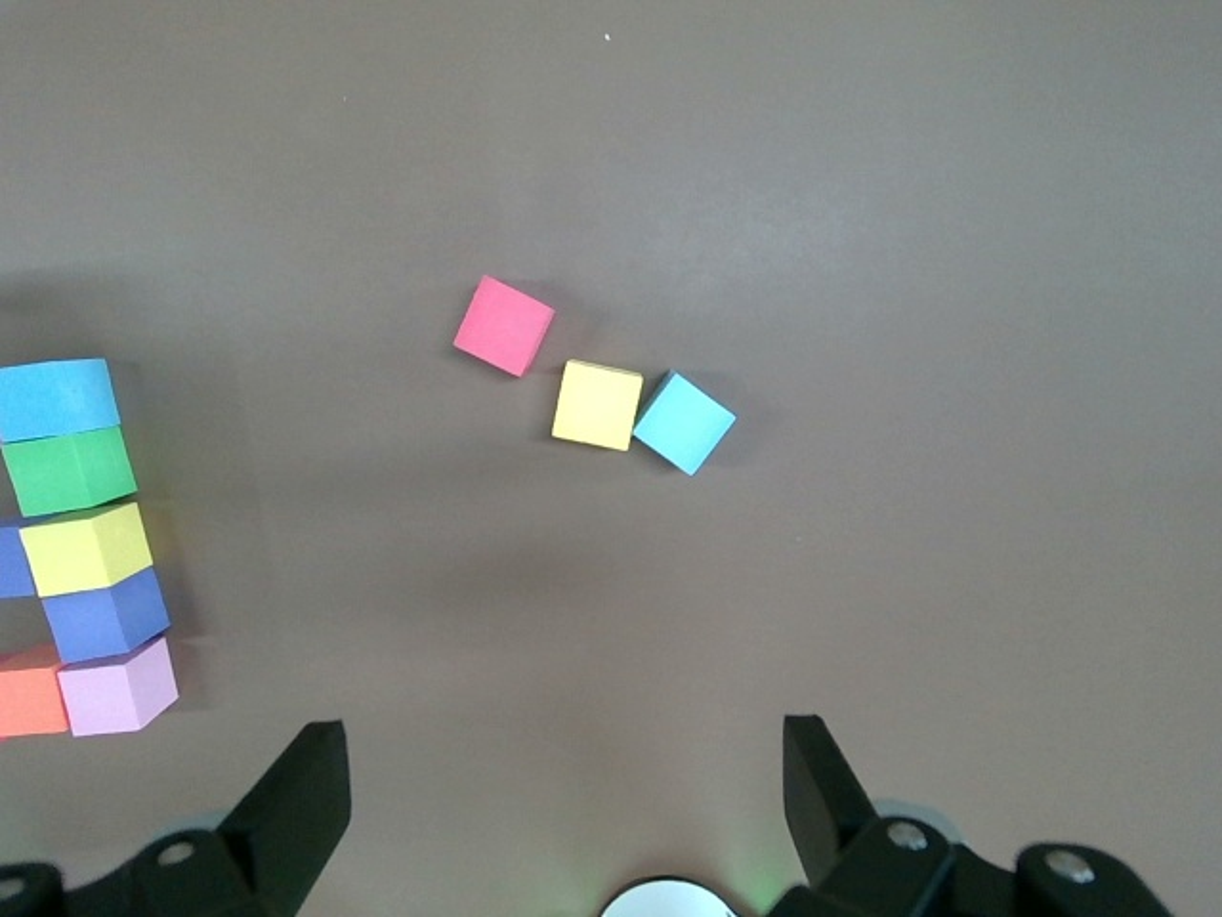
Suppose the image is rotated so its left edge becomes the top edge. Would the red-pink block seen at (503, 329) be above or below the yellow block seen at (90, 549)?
Below.
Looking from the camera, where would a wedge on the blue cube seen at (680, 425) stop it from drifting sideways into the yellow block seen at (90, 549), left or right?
Left.
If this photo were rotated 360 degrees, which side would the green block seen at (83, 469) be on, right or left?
Left.
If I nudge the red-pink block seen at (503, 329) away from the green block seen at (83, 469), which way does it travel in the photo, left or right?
Right.
